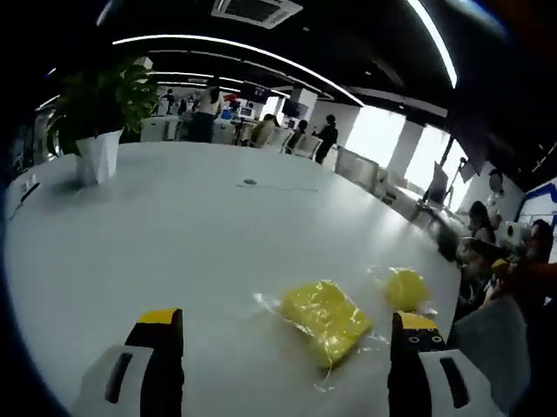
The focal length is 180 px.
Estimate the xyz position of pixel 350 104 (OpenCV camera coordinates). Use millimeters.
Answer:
(1708, -3245, 4030)

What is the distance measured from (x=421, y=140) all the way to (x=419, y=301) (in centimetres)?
401.8

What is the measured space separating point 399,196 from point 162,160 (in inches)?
84.28

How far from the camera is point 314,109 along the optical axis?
4954mm

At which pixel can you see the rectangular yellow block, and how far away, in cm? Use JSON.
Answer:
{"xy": [324, 321], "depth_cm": 16.6}

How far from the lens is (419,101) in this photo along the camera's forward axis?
2.06 m

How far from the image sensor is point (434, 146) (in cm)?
252.6

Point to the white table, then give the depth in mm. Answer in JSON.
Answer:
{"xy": [175, 226], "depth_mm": 262}

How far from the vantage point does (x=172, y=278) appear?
18.7 cm

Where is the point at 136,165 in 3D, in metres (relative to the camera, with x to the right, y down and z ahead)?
(-0.449, -0.173, 0.387)

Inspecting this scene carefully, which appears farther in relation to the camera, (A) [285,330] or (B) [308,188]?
(B) [308,188]

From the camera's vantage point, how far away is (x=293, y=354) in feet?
0.52

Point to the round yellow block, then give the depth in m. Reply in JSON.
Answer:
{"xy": [406, 289], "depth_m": 0.242}

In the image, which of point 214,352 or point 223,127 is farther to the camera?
point 223,127

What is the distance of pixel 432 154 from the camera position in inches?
102.92

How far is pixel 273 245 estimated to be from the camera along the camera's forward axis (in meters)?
0.30

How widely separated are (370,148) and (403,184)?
1.49 m

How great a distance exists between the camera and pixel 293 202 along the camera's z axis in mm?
465

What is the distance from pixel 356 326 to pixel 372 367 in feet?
0.23

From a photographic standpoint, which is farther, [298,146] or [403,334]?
[298,146]
